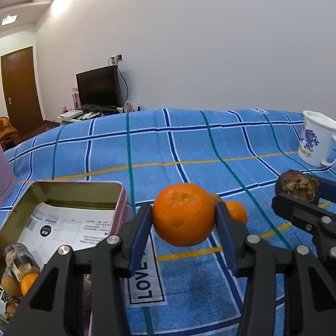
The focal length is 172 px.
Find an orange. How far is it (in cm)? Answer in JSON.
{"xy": [183, 214], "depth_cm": 10.3}
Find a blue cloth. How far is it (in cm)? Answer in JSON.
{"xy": [188, 151], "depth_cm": 30.7}
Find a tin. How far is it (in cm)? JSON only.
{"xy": [76, 189], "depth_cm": 18.1}
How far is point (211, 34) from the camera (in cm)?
99.3
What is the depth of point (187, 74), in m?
1.245
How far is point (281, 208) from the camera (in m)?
0.110
